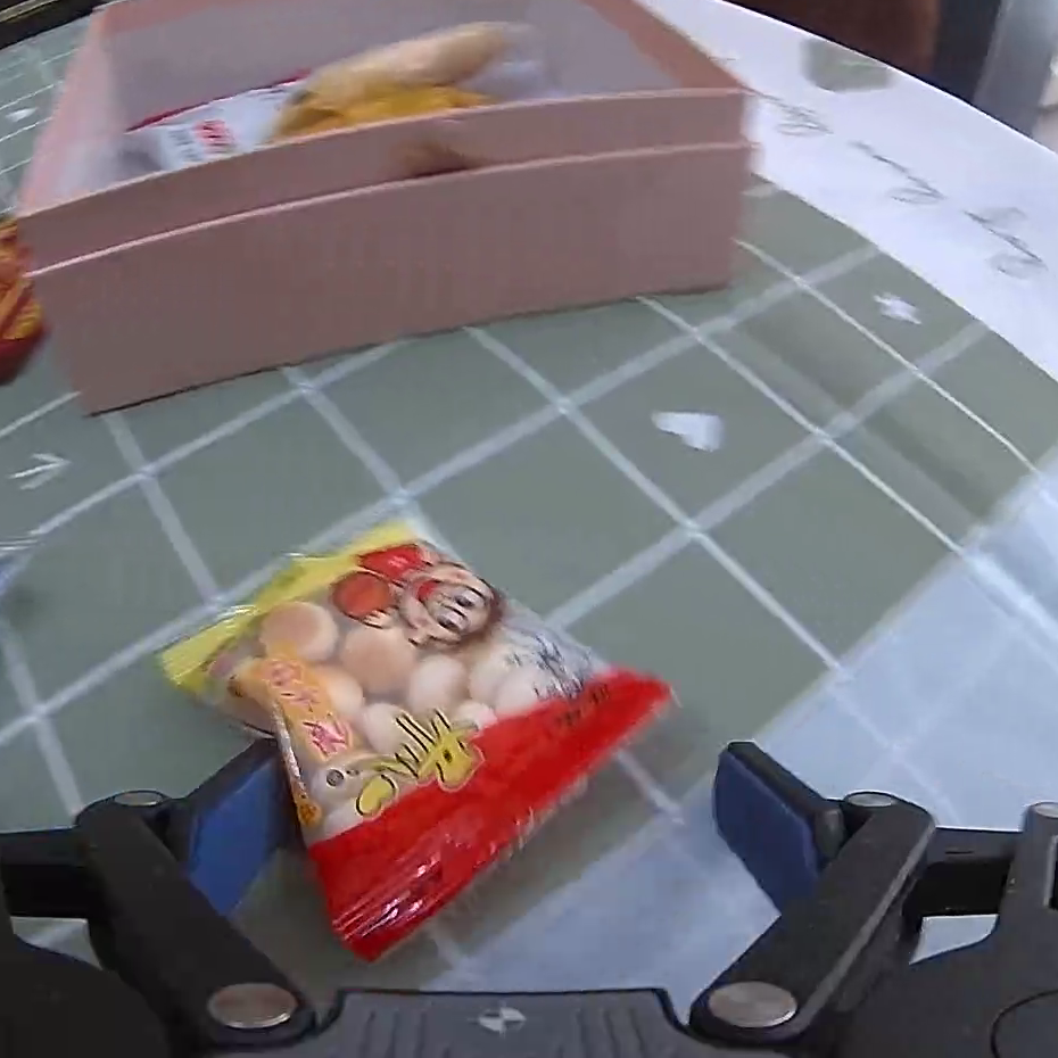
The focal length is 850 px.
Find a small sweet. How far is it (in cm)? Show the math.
Position in the image: (379, 658)
Edge pixels: (353, 628), (405, 686)
Apparent span = sqrt((405 - 353)^2 + (686 - 628)^2) = 78 px
True span ≈ 1.3 cm
Depth = focal length * true span / apparent span = 850 * 1.3 / 78 = 14.2 cm
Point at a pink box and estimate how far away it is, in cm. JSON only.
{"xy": [291, 251], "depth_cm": 20.4}
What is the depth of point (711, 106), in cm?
20.3
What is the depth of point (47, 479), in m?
0.211
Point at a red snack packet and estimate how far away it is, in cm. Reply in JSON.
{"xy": [430, 719], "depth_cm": 12.9}
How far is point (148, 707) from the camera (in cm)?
17.3
